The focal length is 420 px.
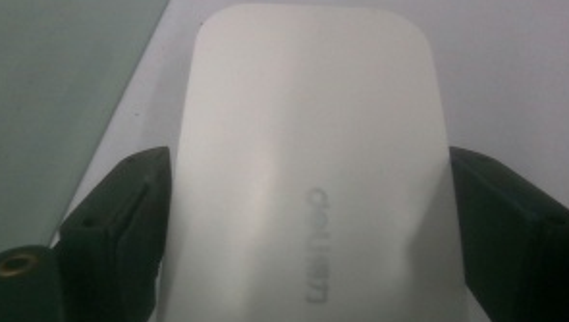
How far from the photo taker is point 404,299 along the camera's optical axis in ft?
0.284

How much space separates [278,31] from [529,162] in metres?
0.092

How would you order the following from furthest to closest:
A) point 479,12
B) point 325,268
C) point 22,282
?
point 479,12 > point 325,268 > point 22,282

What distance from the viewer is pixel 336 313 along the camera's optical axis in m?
0.082

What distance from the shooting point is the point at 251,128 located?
8.6 centimetres

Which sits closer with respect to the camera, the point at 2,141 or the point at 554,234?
the point at 554,234

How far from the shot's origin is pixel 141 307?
75 mm

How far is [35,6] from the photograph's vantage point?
96mm

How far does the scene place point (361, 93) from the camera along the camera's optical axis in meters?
0.089

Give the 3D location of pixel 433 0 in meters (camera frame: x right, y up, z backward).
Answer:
(0.052, 0.056, -0.148)

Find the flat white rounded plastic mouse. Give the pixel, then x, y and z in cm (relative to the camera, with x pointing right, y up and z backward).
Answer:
(307, 197), at (0.4, -0.7, -8.4)

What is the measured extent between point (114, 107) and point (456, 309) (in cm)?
10.5

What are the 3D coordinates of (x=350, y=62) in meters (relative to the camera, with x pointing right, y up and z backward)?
(0.014, 0.021, -0.090)

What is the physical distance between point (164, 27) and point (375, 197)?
93mm

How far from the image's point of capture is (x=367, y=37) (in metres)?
0.092

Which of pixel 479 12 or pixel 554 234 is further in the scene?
pixel 479 12

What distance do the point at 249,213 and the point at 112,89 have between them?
0.068 metres

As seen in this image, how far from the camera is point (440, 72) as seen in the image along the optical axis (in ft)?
0.455
